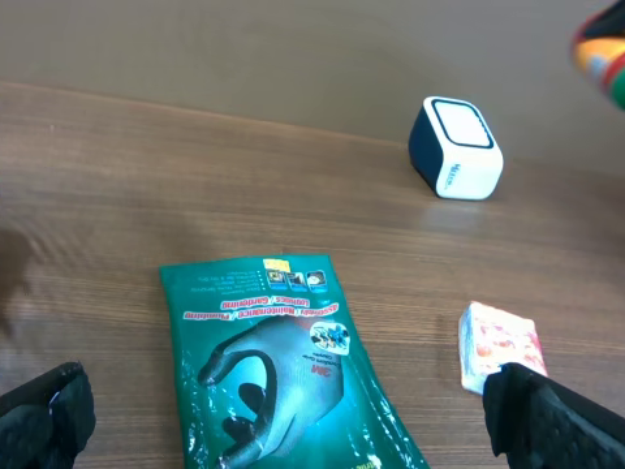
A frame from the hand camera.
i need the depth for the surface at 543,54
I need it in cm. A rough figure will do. ~60 centimeters.
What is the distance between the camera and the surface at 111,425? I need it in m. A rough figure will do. ~0.23 meters.
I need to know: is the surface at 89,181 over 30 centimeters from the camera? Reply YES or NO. YES.
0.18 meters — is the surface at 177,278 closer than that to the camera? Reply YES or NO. NO.
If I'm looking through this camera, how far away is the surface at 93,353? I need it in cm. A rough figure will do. ~26 centimeters.
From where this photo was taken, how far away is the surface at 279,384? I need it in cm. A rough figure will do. ~25 centimeters.
